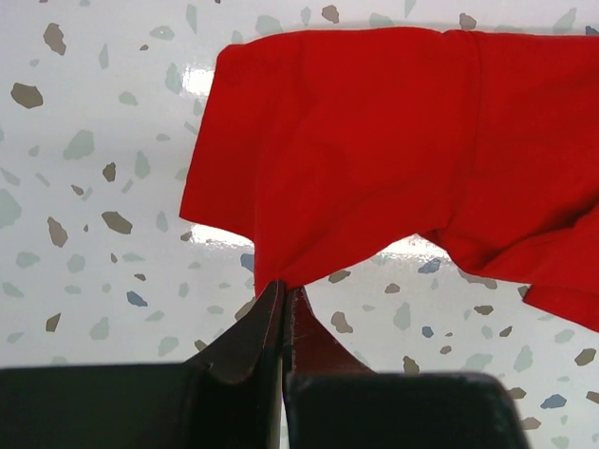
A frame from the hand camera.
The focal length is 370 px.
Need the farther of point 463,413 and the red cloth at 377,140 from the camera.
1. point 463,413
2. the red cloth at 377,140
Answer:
2
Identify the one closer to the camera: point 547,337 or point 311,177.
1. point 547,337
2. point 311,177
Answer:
2
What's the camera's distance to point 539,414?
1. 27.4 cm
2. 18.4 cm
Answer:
1
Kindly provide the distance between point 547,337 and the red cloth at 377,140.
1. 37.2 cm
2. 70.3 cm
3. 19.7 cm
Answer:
3
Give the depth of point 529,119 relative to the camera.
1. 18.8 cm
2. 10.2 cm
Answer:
1
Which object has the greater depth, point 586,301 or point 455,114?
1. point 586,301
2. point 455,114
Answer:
1
